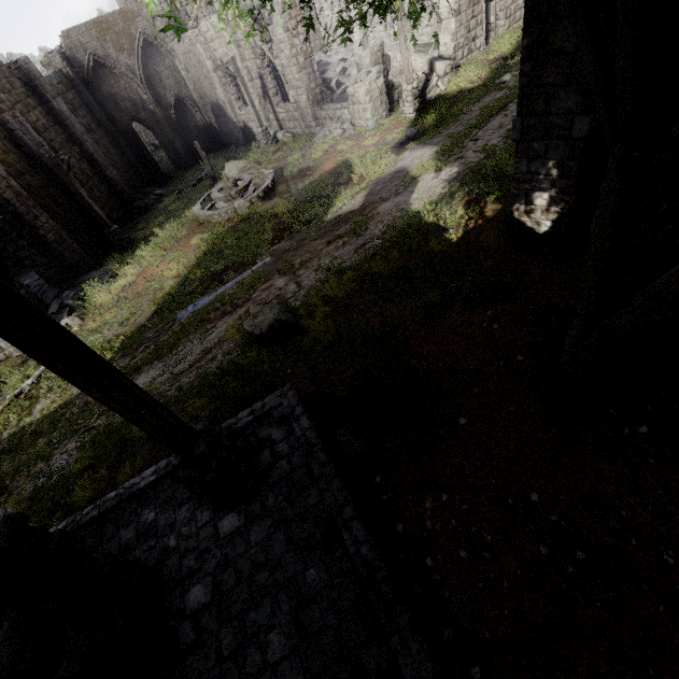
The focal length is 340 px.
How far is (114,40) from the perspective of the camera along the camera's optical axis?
23877 mm

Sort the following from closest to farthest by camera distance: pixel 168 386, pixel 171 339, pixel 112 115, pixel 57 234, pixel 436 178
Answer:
pixel 168 386 < pixel 171 339 < pixel 436 178 < pixel 57 234 < pixel 112 115

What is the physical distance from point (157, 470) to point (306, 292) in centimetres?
560

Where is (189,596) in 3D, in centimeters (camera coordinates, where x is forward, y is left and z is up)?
(474, 206, -353)

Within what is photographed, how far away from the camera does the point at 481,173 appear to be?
10820 millimetres

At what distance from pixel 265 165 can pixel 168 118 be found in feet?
50.3

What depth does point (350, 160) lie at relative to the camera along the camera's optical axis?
44.7 ft

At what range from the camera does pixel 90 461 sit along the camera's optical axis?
8.28 metres

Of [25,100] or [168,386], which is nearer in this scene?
[168,386]

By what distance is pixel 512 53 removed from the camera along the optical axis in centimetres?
1738

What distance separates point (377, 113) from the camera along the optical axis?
16655 millimetres

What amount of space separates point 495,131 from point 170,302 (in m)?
13.0

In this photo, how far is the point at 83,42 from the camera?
75.0 feet

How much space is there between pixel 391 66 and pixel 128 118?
19.7 meters

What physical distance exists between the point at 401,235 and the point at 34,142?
19552 millimetres

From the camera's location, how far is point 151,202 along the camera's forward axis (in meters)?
24.1

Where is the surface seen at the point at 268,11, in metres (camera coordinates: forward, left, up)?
(20.92, 4.32, 19.93)

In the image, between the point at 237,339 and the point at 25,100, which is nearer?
the point at 237,339

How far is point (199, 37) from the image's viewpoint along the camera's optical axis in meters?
23.0

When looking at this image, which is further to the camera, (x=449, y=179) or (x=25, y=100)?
(x=25, y=100)

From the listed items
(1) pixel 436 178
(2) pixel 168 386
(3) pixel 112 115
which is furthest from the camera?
(3) pixel 112 115

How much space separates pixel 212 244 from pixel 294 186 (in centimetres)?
448

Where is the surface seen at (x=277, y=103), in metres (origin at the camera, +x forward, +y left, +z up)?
(21.87, 3.97, 14.97)
